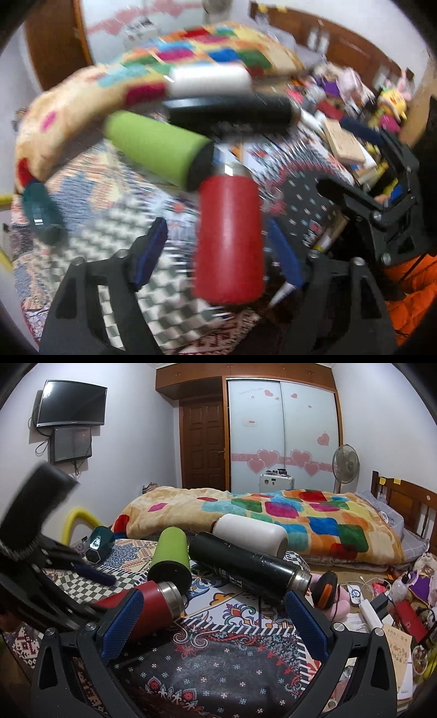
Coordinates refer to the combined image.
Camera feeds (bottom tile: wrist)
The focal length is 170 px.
<question>Which of the two, the colourful blanket at (x=273, y=516) or the black cup at (x=246, y=570), is further from the camera?
a: the black cup
b: the colourful blanket</question>
<answer>b</answer>
<question>Pick the nearer of the white cup at (x=248, y=532) and the surface at (x=244, y=427).
a: the surface at (x=244, y=427)
b: the white cup at (x=248, y=532)</question>
<answer>b</answer>
<question>Can you tell me which is farther away, the surface at (x=120, y=439) or the green cup at (x=170, y=554)?
a: the surface at (x=120, y=439)
b: the green cup at (x=170, y=554)</question>
<answer>a</answer>
<question>how far away is the surface at (x=238, y=415) from the camera in this shot
a: 167 cm
b: 306 cm
c: 563 cm</question>
<answer>a</answer>
